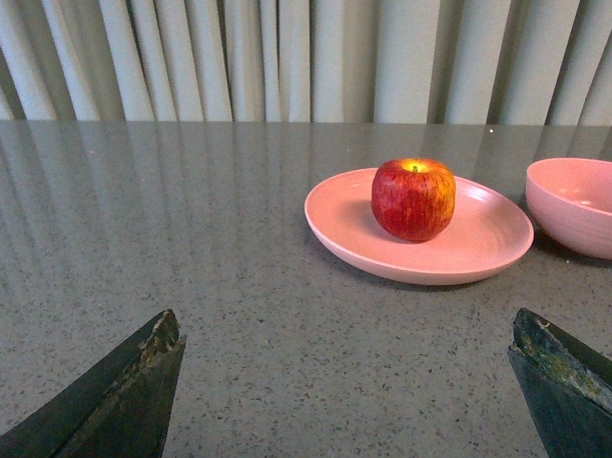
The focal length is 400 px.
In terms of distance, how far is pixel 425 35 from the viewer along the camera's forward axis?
0.644 metres

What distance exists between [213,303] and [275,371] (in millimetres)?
78

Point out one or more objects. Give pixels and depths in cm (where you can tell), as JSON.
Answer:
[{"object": "plate", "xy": [483, 250], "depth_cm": 33.7}, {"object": "bowl", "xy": [580, 205]}]

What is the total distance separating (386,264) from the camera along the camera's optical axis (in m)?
0.279

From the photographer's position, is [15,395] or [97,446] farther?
[15,395]

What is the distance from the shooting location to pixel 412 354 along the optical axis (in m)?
0.243

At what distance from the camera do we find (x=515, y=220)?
34.8cm

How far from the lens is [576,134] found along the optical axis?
67.3 cm

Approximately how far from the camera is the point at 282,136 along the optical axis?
2.098 ft

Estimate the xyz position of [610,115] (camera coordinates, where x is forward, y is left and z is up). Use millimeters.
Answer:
(705, -538, 201)

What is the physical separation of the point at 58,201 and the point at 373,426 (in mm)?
400

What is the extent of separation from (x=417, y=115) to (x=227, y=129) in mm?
335

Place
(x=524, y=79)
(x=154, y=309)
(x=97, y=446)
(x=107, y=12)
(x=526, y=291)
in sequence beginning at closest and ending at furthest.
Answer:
1. (x=97, y=446)
2. (x=154, y=309)
3. (x=526, y=291)
4. (x=107, y=12)
5. (x=524, y=79)

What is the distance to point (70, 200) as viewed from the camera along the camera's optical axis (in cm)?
43.1

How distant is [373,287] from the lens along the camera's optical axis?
30.0 centimetres

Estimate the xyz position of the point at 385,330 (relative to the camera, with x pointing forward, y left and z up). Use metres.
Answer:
(0.261, -0.052, -0.066)

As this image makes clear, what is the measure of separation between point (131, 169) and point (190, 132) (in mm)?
166

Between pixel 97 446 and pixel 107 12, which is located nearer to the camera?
pixel 97 446
